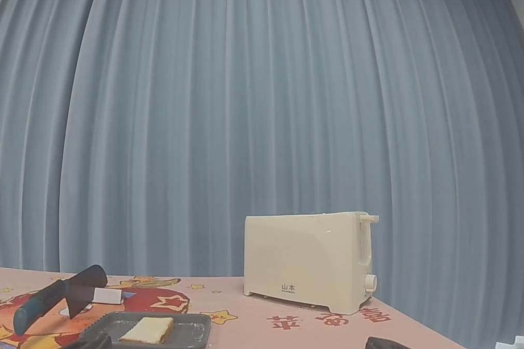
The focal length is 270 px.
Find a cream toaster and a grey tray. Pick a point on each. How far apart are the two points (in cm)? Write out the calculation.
Cream toaster: pixel (315, 258), depth ≈ 42.6 cm
Grey tray: pixel (194, 333), depth ≈ 33.7 cm
Gap in the image plane ≈ 20.2 cm
Depth gap = 42.6 - 33.7 = 8.9 cm
Distance = sqrt(gap in the image plane^2 + depth gap^2) = sqrt(20.2^2 + 8.9^2) = 22.1 cm
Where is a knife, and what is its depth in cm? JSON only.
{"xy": [79, 289], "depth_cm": 39.5}
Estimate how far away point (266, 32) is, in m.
1.255
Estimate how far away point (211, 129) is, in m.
1.227
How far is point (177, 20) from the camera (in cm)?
126.1
